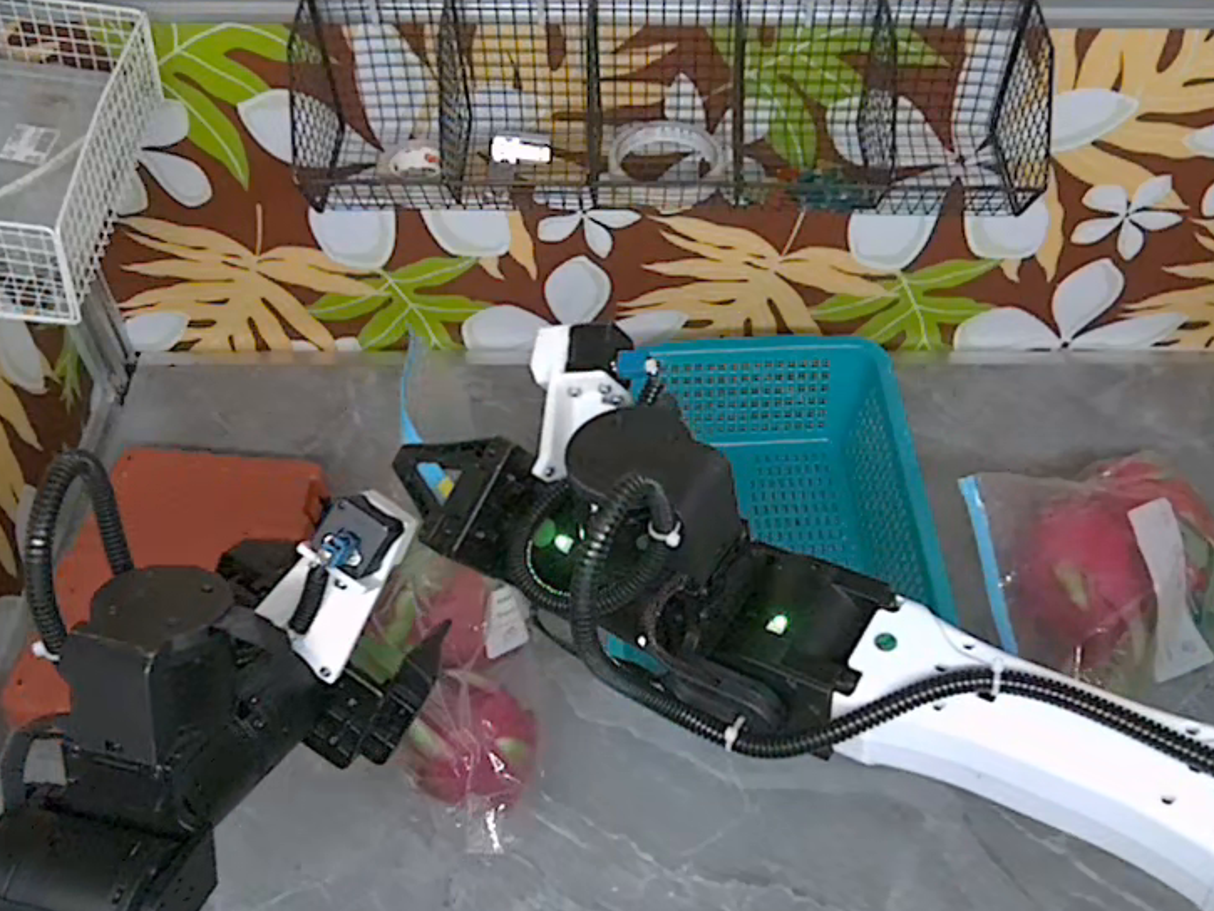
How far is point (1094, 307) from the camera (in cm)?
121.9
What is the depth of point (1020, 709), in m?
0.503
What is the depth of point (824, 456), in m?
1.147
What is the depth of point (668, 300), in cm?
121.8
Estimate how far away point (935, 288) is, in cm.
119.8
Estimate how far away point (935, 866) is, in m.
0.909
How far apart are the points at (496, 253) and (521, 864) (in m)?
0.568
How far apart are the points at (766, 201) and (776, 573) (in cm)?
46.8
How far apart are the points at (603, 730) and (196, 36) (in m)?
0.647
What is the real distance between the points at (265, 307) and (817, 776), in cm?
70.1
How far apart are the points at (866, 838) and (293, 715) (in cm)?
49.7
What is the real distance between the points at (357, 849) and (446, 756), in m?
0.185
